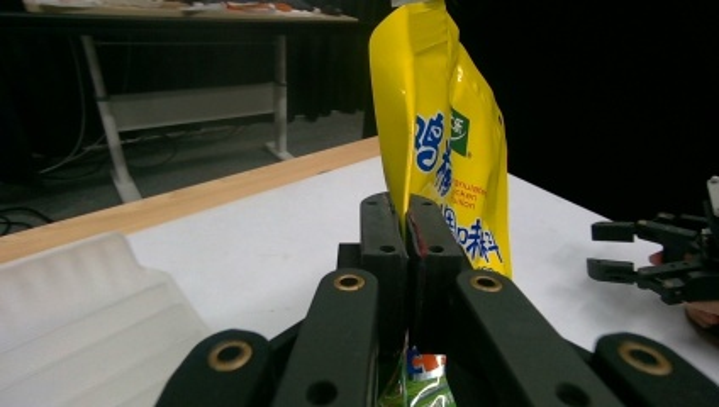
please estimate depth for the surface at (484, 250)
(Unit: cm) about 16.8 centimeters
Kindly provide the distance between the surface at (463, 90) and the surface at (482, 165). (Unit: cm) about 3.4 centimeters
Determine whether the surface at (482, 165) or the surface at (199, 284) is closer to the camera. the surface at (482, 165)
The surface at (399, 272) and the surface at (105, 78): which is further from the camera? the surface at (105, 78)
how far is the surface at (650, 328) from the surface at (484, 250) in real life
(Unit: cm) about 32.2 centimeters
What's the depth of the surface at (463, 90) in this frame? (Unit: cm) about 15.6 centimeters
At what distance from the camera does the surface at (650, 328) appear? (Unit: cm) about 36.4 centimeters
